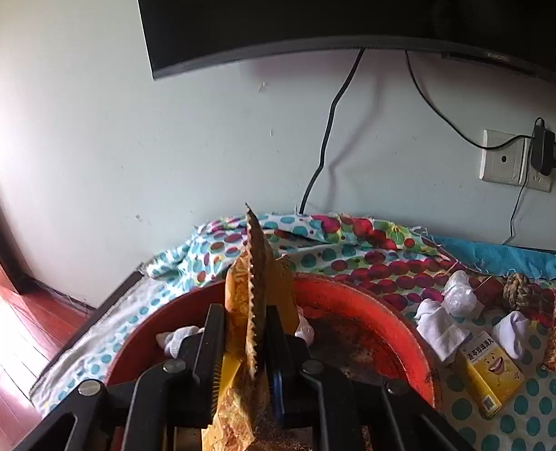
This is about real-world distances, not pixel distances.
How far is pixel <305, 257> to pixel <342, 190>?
13.6 centimeters.
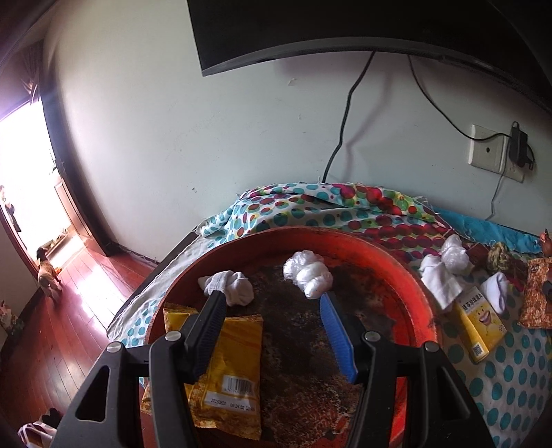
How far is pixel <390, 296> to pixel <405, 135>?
29.4 centimeters.
